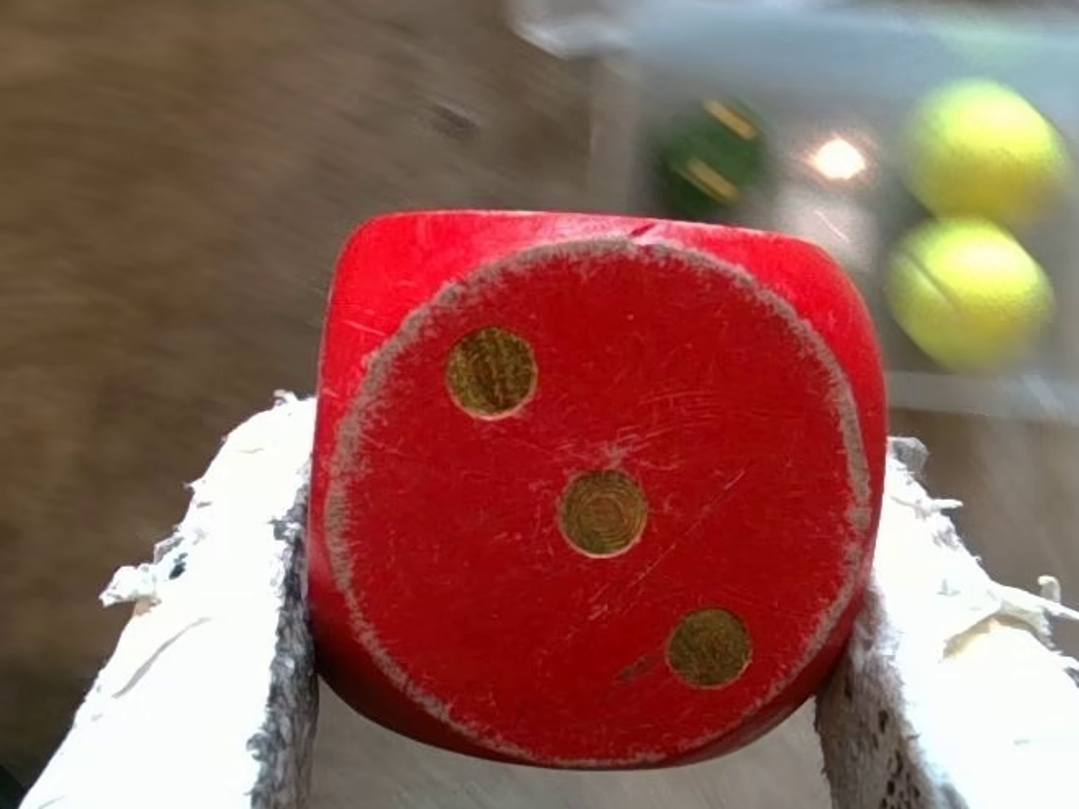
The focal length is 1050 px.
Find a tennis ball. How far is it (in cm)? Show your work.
Location: (968, 293)
Edge pixels: (908, 234), (1024, 350)
Size in the image = sqrt((1024 - 908)**2 + (350 - 234)**2) = 164 px
Physical size ~ 8.4 cm
Distance = focal length * physical size / size in the image = 1050 * 8.4 / 164 = 53.8 cm
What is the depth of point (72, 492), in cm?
56.5
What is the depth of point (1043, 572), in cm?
56.6
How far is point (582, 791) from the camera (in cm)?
56.8
